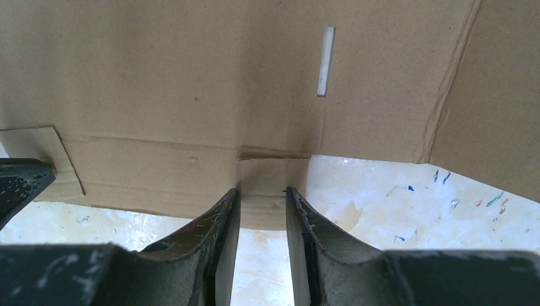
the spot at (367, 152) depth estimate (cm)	13.8
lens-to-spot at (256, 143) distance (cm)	14.1
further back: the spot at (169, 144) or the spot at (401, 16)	spot at (169, 144)
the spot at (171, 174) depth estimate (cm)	15.4
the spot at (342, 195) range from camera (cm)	15.0
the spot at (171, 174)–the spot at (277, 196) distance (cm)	6.1
